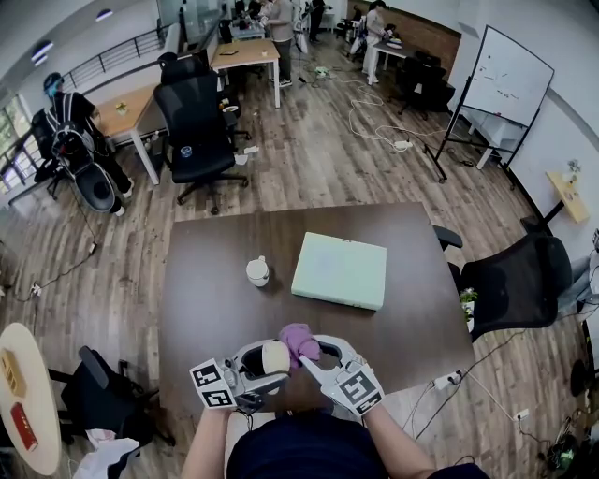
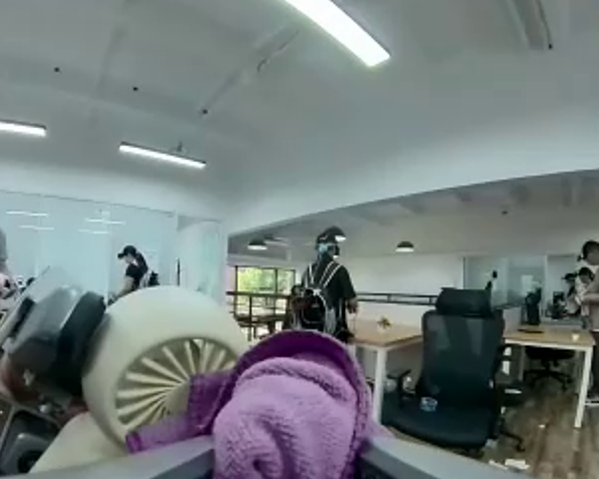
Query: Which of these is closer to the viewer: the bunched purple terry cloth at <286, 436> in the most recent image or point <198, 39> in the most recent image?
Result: Should be the bunched purple terry cloth at <286, 436> in the most recent image.
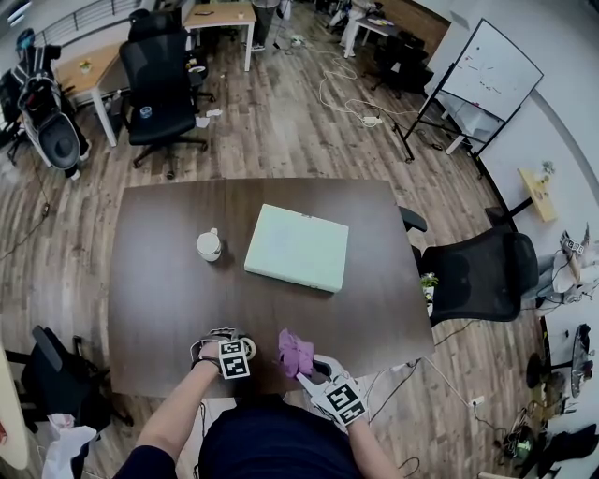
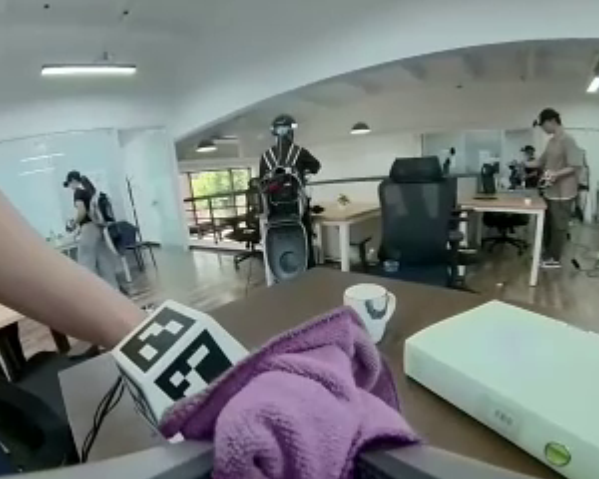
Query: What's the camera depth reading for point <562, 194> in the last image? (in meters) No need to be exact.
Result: Roughly 2.5 m from the viewpoint.
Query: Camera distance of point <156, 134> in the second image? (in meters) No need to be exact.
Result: Point <156, 134> in the second image sits about 4.6 m away.
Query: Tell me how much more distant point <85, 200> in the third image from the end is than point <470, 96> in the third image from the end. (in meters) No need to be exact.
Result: About 1.5 m.
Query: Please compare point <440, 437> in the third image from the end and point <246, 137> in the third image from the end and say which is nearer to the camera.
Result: That's point <440, 437> in the third image from the end.
